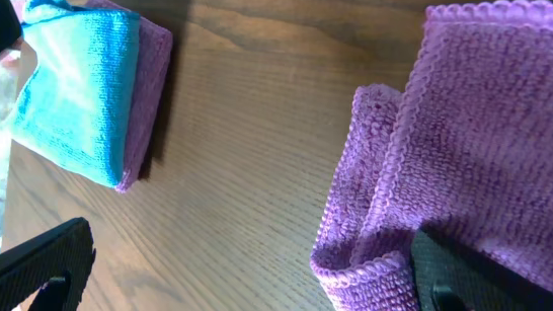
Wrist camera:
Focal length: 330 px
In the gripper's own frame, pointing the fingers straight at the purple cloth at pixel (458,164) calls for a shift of 5.8 centimetres right and 2.4 centimetres up.
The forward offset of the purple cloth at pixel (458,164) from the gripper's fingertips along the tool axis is 0.7 centimetres.
